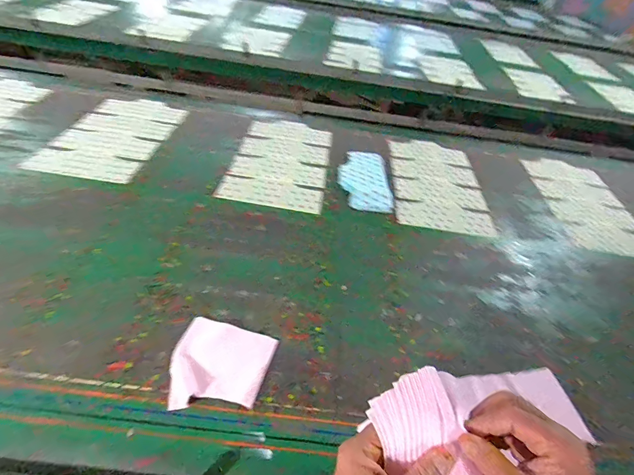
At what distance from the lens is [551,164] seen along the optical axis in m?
1.360

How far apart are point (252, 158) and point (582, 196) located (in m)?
1.115

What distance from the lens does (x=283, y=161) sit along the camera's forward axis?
107.8 centimetres

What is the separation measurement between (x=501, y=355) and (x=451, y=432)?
48.6cm

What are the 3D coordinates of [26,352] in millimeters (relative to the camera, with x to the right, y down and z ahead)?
(-512, 203, 573)

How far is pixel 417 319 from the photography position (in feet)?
2.324

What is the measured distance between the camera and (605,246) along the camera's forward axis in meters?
0.968

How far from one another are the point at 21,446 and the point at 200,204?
1.947 feet

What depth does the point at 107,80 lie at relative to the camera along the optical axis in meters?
1.483

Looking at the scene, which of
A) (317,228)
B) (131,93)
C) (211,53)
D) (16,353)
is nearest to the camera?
(16,353)

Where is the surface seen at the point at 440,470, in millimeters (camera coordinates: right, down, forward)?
(107, 203, 283)

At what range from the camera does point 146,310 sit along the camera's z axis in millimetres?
631

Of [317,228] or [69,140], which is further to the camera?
[69,140]

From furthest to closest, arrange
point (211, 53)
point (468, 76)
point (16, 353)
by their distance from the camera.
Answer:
point (468, 76) > point (211, 53) > point (16, 353)

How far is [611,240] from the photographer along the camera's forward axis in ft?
3.217

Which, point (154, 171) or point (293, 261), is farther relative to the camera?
point (154, 171)

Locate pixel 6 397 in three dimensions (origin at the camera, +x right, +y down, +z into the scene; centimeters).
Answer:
(-49.2, 25.4, 51.5)

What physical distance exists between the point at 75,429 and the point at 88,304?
23.4 cm

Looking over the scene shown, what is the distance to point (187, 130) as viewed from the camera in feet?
3.716

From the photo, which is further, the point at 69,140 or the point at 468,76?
the point at 468,76

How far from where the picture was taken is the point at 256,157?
108.1cm

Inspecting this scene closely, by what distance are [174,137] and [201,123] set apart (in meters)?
0.119

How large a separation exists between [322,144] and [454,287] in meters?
0.681
